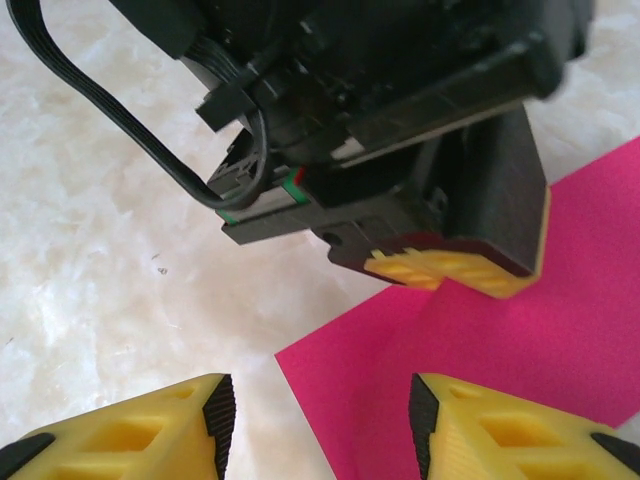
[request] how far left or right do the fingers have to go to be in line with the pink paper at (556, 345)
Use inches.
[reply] Right by 4.0 inches
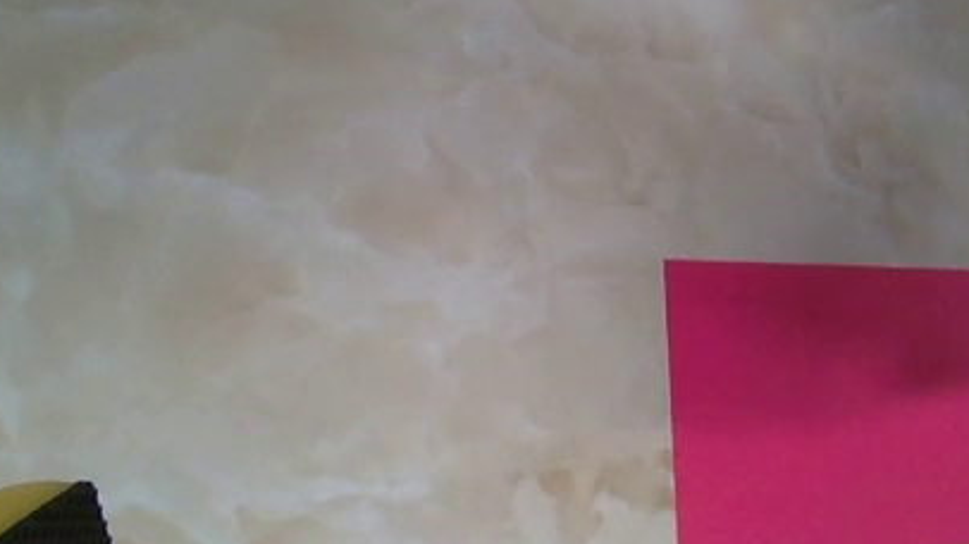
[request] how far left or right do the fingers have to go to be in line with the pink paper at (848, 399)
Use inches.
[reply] Right by 3.3 inches
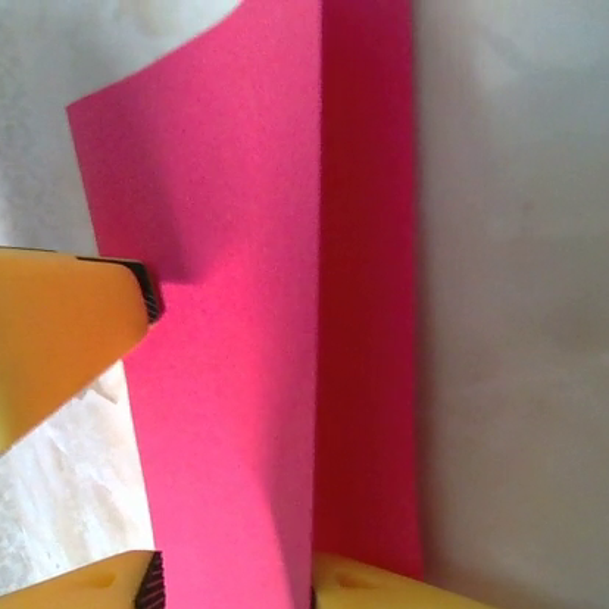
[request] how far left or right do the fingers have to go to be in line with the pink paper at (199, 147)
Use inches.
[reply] Left by 0.2 inches
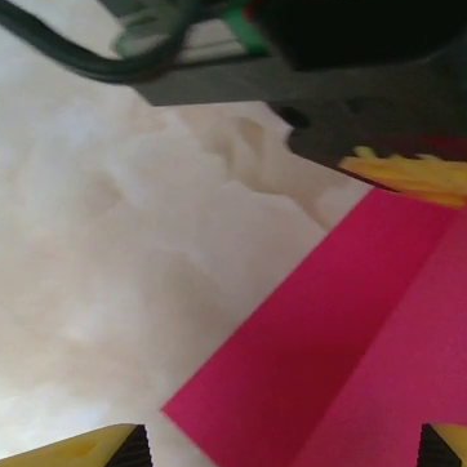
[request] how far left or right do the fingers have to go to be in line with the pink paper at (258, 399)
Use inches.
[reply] Left by 0.3 inches
